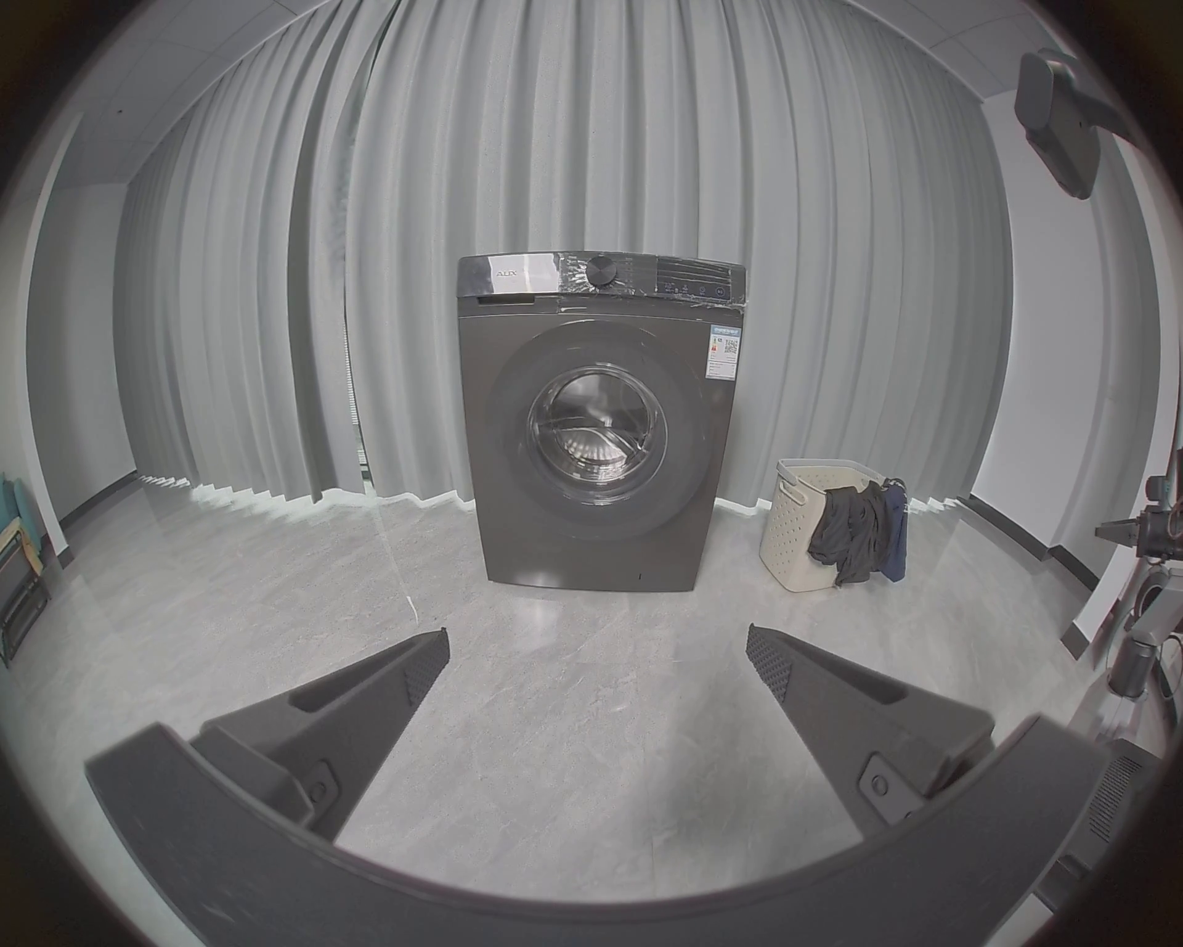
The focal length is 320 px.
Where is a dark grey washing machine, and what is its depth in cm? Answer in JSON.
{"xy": [597, 363], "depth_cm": 60.5}
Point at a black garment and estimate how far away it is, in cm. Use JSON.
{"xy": [852, 537], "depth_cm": 69.2}
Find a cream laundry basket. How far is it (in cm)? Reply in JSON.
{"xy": [778, 550], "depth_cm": 89.3}
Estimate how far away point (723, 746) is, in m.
0.468
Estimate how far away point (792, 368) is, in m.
1.114
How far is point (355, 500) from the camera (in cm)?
125.5
